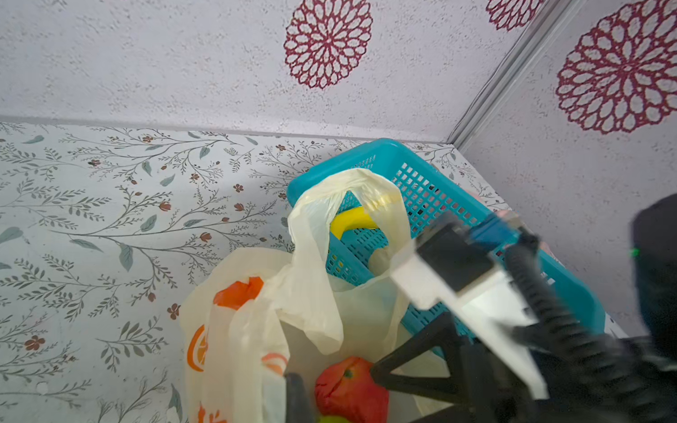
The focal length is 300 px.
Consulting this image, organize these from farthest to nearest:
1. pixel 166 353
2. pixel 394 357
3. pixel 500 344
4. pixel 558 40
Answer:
pixel 558 40 → pixel 166 353 → pixel 394 357 → pixel 500 344

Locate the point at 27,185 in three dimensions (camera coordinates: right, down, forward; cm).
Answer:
(-40.0, -3.2, 32.3)

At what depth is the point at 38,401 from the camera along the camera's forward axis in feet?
0.69

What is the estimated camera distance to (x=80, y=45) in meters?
0.39

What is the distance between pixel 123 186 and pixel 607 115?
0.86 m

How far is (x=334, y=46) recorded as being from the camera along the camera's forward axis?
57.5cm

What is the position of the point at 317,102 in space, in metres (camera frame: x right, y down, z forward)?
(-0.052, -0.216, 0.645)

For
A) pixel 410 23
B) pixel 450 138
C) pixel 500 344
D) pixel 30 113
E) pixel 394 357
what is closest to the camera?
pixel 500 344

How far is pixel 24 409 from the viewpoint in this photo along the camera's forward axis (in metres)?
0.20

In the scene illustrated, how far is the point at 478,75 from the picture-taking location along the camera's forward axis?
794 mm

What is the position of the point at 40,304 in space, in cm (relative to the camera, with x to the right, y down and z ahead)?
(-30.1, 8.8, 25.4)

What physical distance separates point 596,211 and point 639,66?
243mm

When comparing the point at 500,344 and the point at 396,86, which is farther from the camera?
the point at 396,86

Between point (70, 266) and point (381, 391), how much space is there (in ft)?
1.13

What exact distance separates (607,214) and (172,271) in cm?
78.1

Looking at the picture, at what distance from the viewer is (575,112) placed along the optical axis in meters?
0.71

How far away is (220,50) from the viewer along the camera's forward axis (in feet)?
1.59

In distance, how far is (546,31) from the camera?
0.73 meters

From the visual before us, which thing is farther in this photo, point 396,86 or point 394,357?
point 396,86

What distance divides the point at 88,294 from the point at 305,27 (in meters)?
0.50

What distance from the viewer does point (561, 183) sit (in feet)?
2.41

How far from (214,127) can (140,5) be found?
0.710ft
